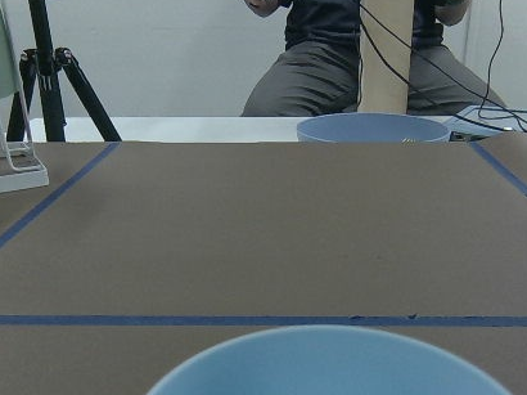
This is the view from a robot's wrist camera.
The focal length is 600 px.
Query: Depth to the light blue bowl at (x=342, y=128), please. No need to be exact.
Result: 845mm
